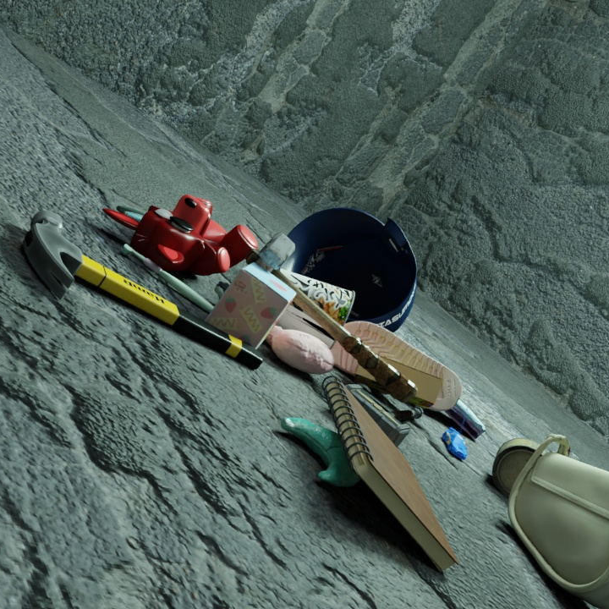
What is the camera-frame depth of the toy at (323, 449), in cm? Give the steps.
Opposite edges: (300, 417), (350, 487)
True span across the view ≈ 9.3 cm
Span in pixels = √((350 − 300)² + (487 − 417)²) = 86 px
Focal length ≈ 780 px
Depth = focal length × true span / span in pixels = 780 × 9.3 / 86 = 84.3 cm
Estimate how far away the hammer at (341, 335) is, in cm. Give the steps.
Opposite edges: (261, 248), (416, 392)
True span across the view ≈ 31.0 cm
Span in pixels = √((416 − 261)² + (392 − 248)²) = 212 px
Depth = focal length × true span / span in pixels = 780 × 31.0 / 212 = 114.1 cm
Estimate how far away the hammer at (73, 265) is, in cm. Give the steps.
Opposite edges: (32, 217), (254, 369)
True span across the view ≈ 31.8 cm
Span in pixels = √((254 − 32)² + (369 − 217)²) = 269 px
Depth = focal length × true span / span in pixels = 780 × 31.8 / 269 = 92.2 cm
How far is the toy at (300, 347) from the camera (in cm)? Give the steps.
Opposite edges: (267, 338), (333, 365)
True span across the view ≈ 10.4 cm
Span in pixels = √((333 − 267)² + (365 − 338)²) = 71 px
Depth = focal length × true span / span in pixels = 780 × 10.4 / 71 = 114.3 cm
